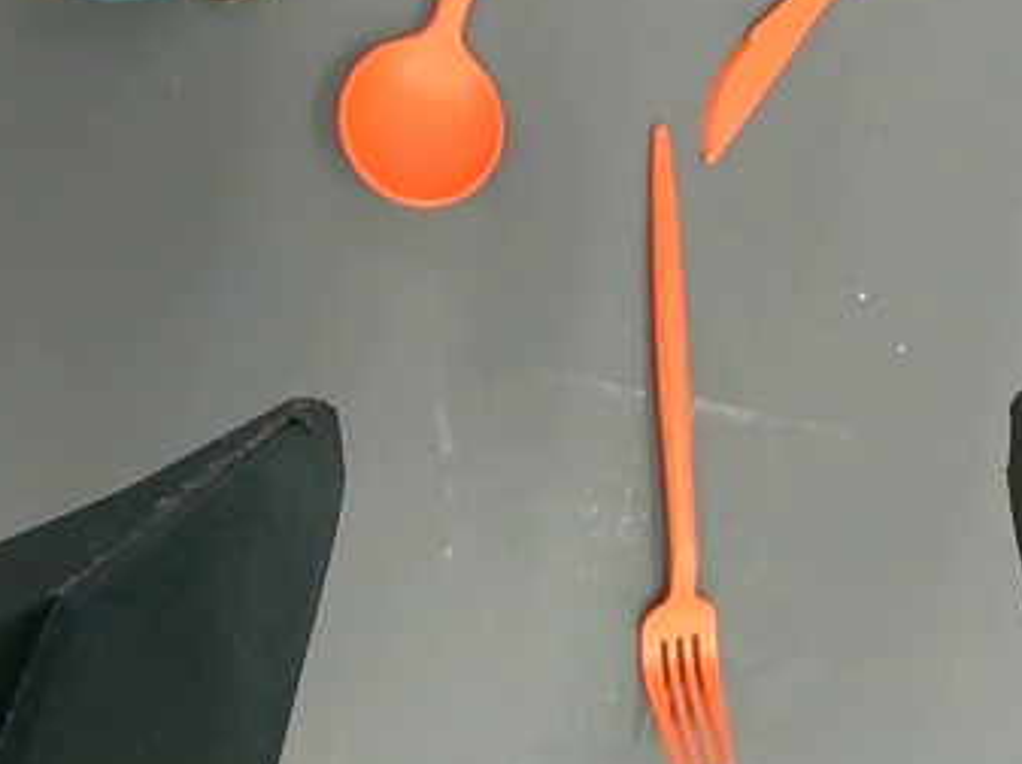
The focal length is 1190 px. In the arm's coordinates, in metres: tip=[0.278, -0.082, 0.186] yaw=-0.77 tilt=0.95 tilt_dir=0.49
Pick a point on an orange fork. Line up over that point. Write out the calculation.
Orange fork: at (668, 304)
Where the gripper would land: (418, 355)
Offset right in the picture ~ 0.069 m
Offset up in the picture ~ 0.012 m
Picture right, in the arm's axes = (cos(yaw), sin(yaw)) = (cos(-0.77), sin(-0.77)) = (0.718, -0.696)
Picture up, in the arm's axes = (-sin(yaw), cos(yaw)) = (0.696, 0.718)
Move = offset right * picture right + offset up * picture up = 0.069 * (0.718, -0.696) + 0.012 * (0.696, 0.718) = (0.058, -0.039) m
Goal = tip + move = (0.278, -0.082) + (0.058, -0.039) = (0.336, -0.121) m
Length of the move = sqrt(0.058**2 + (-0.039)**2) = 0.070 m
Lined up to begin with (within 0.02 m)? 0.070 >= 0.02, so no
